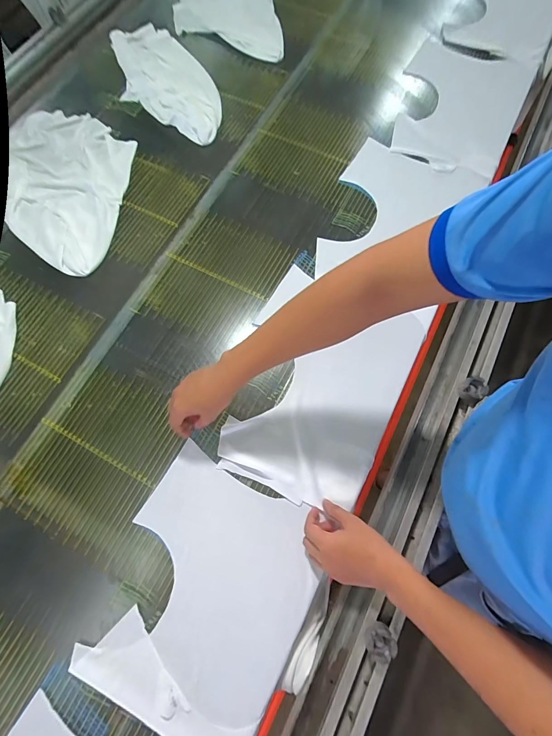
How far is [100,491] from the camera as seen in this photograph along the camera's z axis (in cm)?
58.2

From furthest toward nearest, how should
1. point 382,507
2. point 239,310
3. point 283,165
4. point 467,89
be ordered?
point 467,89, point 283,165, point 239,310, point 382,507

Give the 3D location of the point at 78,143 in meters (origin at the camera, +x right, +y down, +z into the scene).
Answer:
(-0.468, -0.533, 0.807)

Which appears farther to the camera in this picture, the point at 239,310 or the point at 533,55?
the point at 533,55

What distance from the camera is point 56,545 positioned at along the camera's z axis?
549 millimetres

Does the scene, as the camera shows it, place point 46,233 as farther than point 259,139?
No

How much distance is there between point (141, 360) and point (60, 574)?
1.195 feet

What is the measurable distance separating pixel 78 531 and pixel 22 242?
603 millimetres

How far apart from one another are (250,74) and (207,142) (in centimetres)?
27.0

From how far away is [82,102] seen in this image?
86.1 centimetres

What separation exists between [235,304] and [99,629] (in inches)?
22.61

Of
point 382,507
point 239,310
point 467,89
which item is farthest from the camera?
point 467,89

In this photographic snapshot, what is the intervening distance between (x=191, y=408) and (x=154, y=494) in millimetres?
181

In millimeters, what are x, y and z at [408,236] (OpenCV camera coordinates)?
(124, -123, 318)

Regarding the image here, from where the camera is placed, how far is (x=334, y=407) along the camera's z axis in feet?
1.997

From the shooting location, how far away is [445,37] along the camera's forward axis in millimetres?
870

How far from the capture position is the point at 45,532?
0.555 meters

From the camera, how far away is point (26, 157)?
2.581 feet

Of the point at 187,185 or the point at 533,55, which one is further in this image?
the point at 533,55

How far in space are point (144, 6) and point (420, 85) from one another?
0.812m

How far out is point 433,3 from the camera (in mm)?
900

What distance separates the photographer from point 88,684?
1.594 feet

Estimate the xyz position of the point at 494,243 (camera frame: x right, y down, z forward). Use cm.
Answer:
(15.4, -8.8, 24.0)
